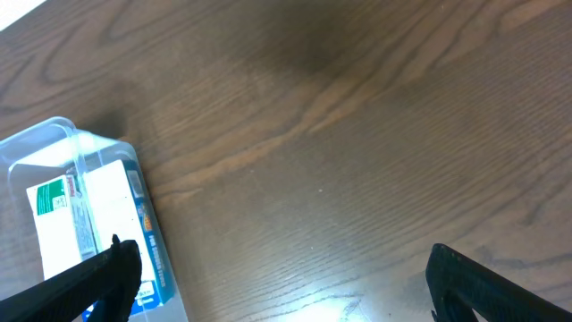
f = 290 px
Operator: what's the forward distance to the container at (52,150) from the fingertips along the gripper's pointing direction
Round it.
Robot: 22 centimeters
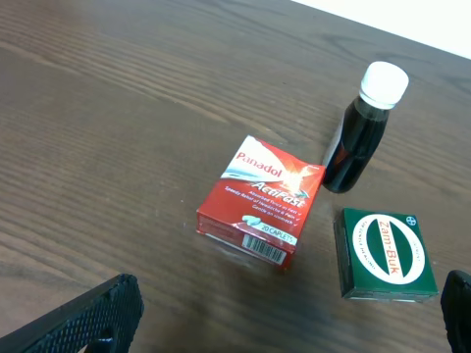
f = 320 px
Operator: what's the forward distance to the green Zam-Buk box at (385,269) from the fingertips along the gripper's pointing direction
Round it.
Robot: 10 centimeters
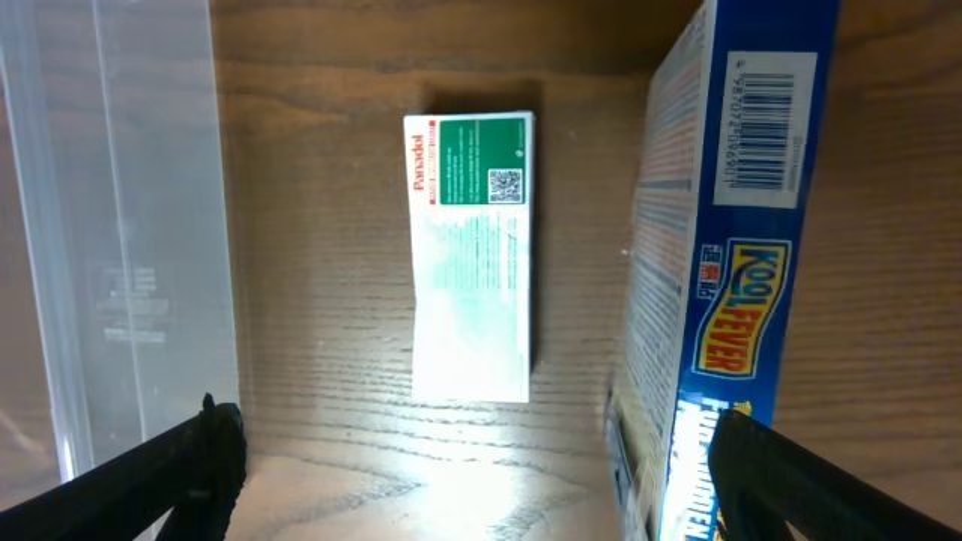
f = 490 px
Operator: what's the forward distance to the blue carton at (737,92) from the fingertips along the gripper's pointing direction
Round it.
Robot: 4 centimeters
